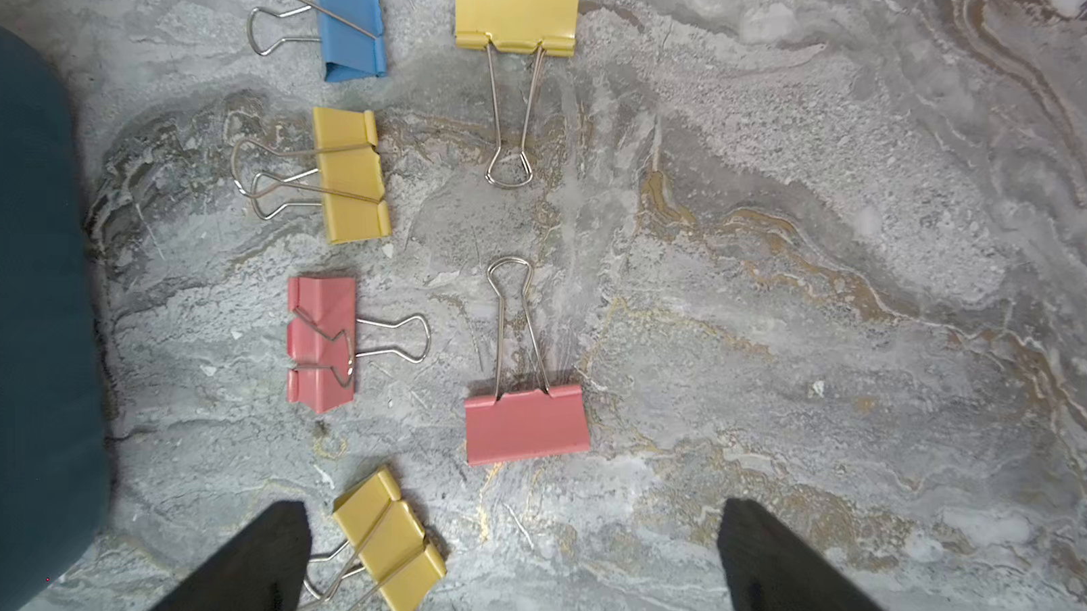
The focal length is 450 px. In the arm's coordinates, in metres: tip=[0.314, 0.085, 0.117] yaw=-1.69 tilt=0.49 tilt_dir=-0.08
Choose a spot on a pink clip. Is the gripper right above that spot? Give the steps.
Pink clip: pixel (528, 424)
Spot straight below the gripper: (525, 398)
Offset right in the image ~ 0.001 m
Offset up in the image ~ -0.009 m
Image right, in the arm's axes = (cos(yaw), sin(yaw)) = (cos(-1.69), sin(-1.69)) = (-0.119, -0.993)
Image up, in the arm's axes = (-sin(yaw), cos(yaw)) = (0.993, -0.119)
Move = offset right * image right + offset up * image up = 0.001 * (-0.119, -0.993) + (-0.009) * (0.993, -0.119) = (-0.009, 0.000) m
Target = tip + move = (0.314, 0.085) + (-0.009, 0.000) = (0.305, 0.085) m
Distance to move = sqrt((-0.009)**2 + 0.000**2) = 0.009 m
Lined up (within 0.02 m)? 0.009 < 0.02, so yes
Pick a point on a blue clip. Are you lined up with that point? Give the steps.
Blue clip: pixel (348, 5)
Spot straight below the gripper: (525, 398)
Offset right in the image ~ -0.075 m
Offset up in the image ~ 0.154 m
Image right, in the arm's axes = (cos(yaw), sin(yaw)) = (cos(-1.69), sin(-1.69)) = (-0.119, -0.993)
Image up, in the arm's axes = (-sin(yaw), cos(yaw)) = (0.993, -0.119)
Move = offset right * image right + offset up * image up = -0.075 * (-0.119, -0.993) + 0.154 * (0.993, -0.119) = (0.162, 0.056) m
Target = tip + move = (0.314, 0.085) + (0.162, 0.056) = (0.476, 0.141) m
Distance to move = sqrt(0.162**2 + 0.056**2) = 0.171 m
Lined up (within 0.02 m)? 0.171 >= 0.02, so no
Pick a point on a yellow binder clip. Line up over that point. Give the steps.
Yellow binder clip: pixel (348, 165)
Spot straight below the gripper: (525, 398)
Offset right in the image ~ -0.073 m
Offset up in the image ~ 0.092 m
Image right, in the arm's axes = (cos(yaw), sin(yaw)) = (cos(-1.69), sin(-1.69)) = (-0.119, -0.993)
Image up, in the arm's axes = (-sin(yaw), cos(yaw)) = (0.993, -0.119)
Move = offset right * image right + offset up * image up = -0.073 * (-0.119, -0.993) + 0.092 * (0.993, -0.119) = (0.100, 0.062) m
Target = tip + move = (0.314, 0.085) + (0.100, 0.062) = (0.414, 0.147) m
Distance to move = sqrt(0.100**2 + 0.062**2) = 0.118 m
Lined up before the move (within 0.02 m)? 0.118 >= 0.02, so no
